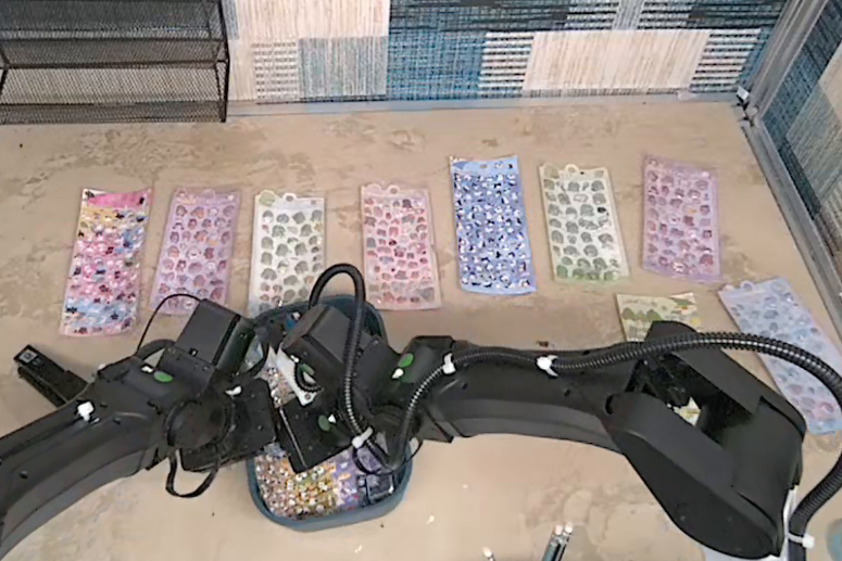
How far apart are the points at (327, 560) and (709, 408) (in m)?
0.448
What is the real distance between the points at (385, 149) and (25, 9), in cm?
53.2
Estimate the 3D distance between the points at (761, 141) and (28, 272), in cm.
106.8
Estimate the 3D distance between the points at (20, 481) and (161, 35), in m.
0.782
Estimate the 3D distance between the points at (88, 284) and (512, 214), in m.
0.556
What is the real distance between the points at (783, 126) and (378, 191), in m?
0.615
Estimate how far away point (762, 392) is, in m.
0.527
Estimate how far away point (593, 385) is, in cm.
55.0
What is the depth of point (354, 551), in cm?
84.1
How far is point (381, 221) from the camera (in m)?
1.097
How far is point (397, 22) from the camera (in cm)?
116.2
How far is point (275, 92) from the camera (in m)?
1.252
